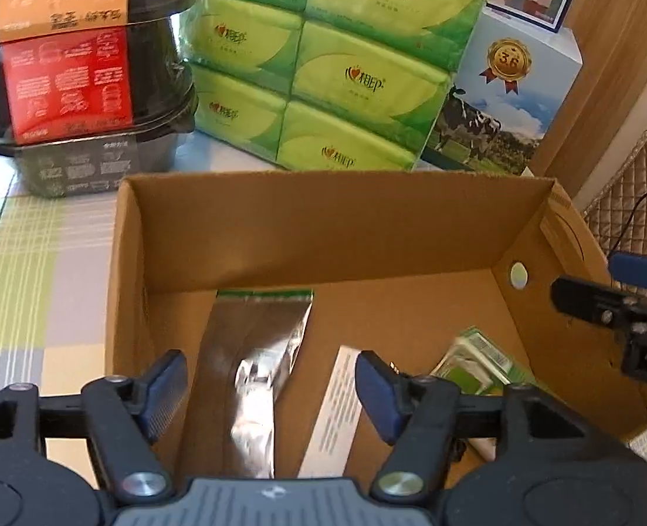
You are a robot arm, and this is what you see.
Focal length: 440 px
Q: Tell me the distance from the camera to the spot at pixel (118, 313).
A: Estimated at 18.5cm.
Q: Tell me the distance from the camera to the blue milk carton box at (505, 108).
A: Estimated at 42.1cm.
Q: Tell me the distance from the camera to the checked tablecloth at (6, 279).
A: Estimated at 30.7cm.
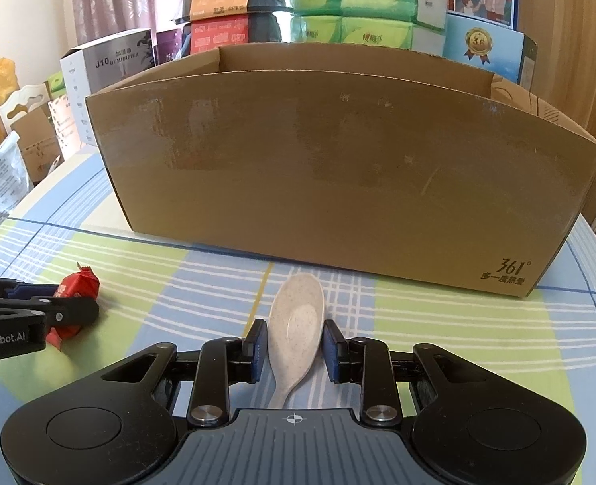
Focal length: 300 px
Q: Tell me the distance from the camera to the brown cardboard box at (334, 170).
A: Estimated at 15.2cm.
Q: Tell me the distance from the camera to the candy packet at (81, 284).
A: Estimated at 15.9cm.
Q: Tell me the distance from the camera to the pale speckled spoon at (296, 314).
A: Estimated at 14.6cm.
